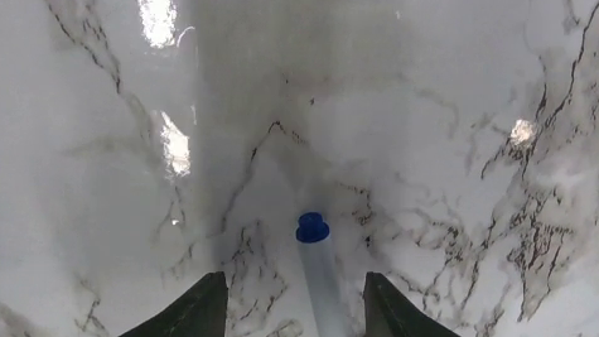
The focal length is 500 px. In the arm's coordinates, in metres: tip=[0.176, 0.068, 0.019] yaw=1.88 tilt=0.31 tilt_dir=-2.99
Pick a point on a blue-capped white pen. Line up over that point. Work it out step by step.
Blue-capped white pen: pixel (324, 317)
Spot straight below the gripper: (294, 268)
Offset right in the picture ~ 0.009 m
Offset up in the picture ~ -0.018 m
Picture right, in the arm's axes = (cos(yaw), sin(yaw)) = (cos(1.88), sin(1.88)) = (-0.304, 0.953)
Picture up, in the arm's axes = (-sin(yaw), cos(yaw)) = (-0.953, -0.304)
Move = offset right * picture right + offset up * picture up = 0.009 * (-0.304, 0.953) + (-0.018) * (-0.953, -0.304) = (0.014, 0.014) m
New position = tip + move = (0.176, 0.068) + (0.014, 0.014) = (0.190, 0.082) m
Distance to move = sqrt(0.014**2 + 0.014**2) = 0.01980 m
Lined up already (within 0.02 m)? 0.01980 < 0.02, so yes
